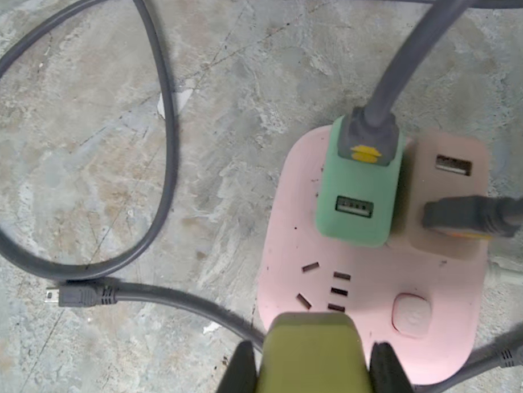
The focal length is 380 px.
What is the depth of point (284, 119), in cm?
21.4
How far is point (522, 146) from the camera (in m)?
0.21
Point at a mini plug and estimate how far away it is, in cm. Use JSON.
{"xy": [446, 161], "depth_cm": 13.4}
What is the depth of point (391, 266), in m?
0.16
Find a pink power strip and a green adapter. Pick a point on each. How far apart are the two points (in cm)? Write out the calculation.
Pink power strip: pixel (409, 296), depth ~ 15.9 cm
Green adapter: pixel (355, 201), depth ~ 13.1 cm
Difference across the image ~ 4.8 cm
Depth difference = 15.9 - 13.1 = 2.8 cm
Total distance = sqrt(difference across the image**2 + depth difference**2) = sqrt(4.8**2 + 2.8**2) = 5.6 cm
